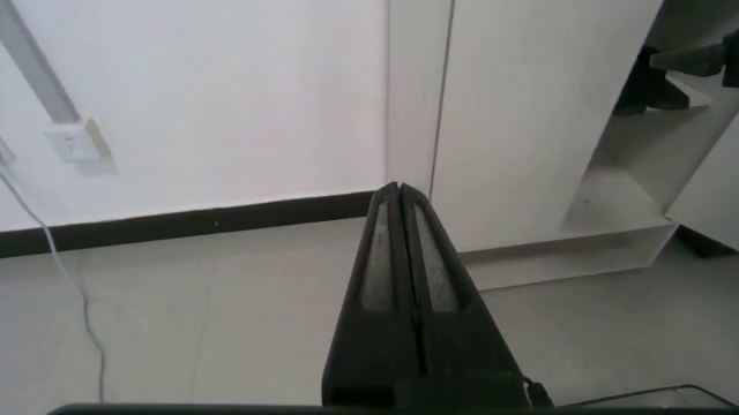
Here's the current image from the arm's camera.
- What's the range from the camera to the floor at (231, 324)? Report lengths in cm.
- 67.7 centimetres or so.
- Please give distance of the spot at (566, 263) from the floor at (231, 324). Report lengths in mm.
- ~657 millimetres
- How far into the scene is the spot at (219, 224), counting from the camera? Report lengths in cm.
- Looks like 78.8 centimetres.
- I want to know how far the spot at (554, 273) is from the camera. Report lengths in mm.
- Maybe 751 millimetres.
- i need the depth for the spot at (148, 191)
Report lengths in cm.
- It's roughly 72.6 centimetres from the lens.
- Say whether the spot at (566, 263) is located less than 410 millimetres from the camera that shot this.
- no
